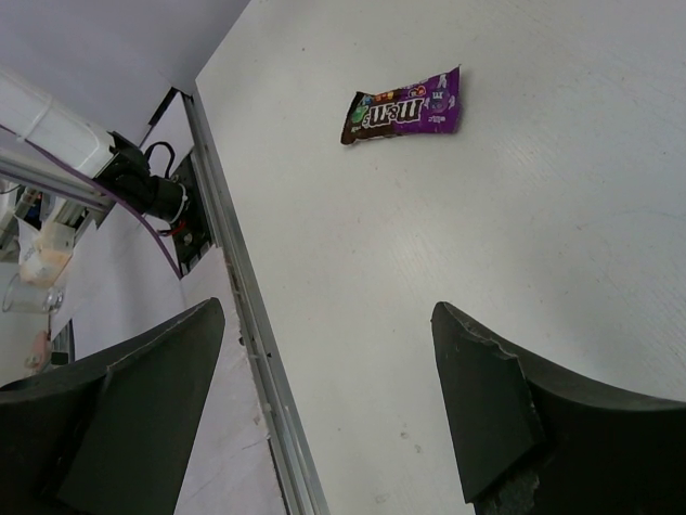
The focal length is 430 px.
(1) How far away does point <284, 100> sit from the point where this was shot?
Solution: Roughly 591 mm.
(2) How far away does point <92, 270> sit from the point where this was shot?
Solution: Roughly 915 mm.
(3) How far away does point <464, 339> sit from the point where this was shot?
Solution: Roughly 111 mm.
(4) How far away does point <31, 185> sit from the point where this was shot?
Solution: Roughly 835 mm.
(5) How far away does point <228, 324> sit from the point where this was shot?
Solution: Roughly 527 mm.
